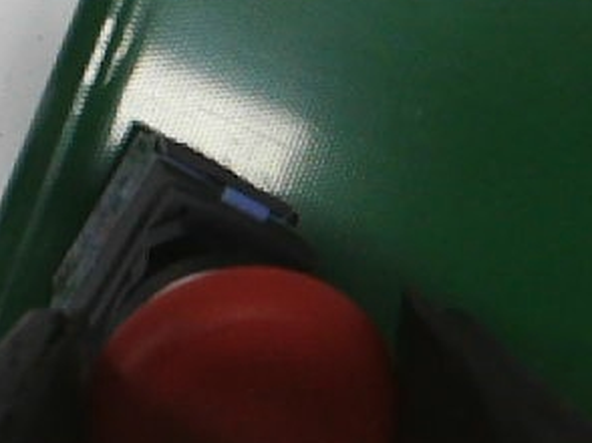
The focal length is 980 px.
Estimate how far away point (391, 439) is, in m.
0.12
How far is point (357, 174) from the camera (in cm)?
19.5
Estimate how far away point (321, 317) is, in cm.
11.9
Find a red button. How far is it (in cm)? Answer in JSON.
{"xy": [244, 391], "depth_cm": 11.6}
